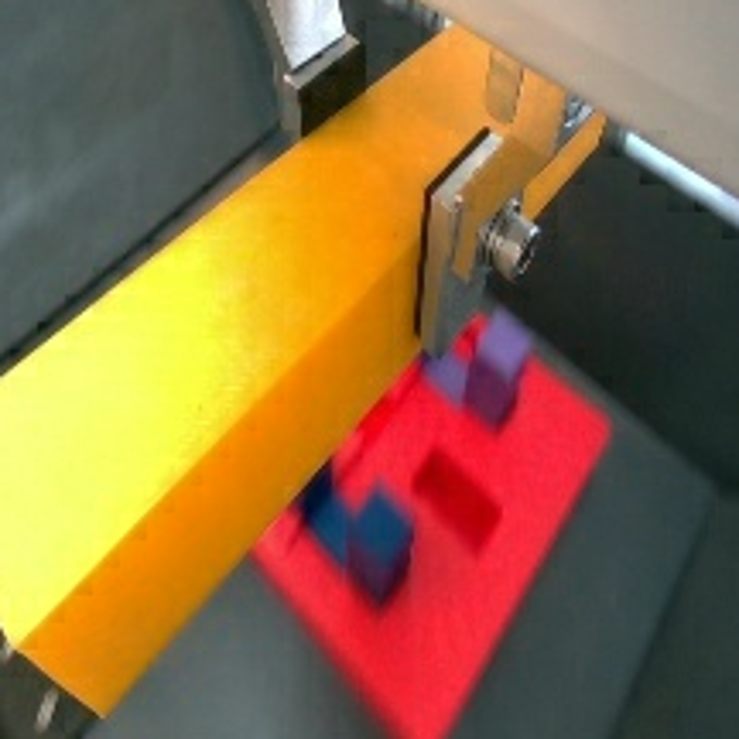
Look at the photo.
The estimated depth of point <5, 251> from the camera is 49 cm.
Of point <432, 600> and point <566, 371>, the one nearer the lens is point <432, 600>.
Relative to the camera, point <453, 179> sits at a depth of 12 cm.
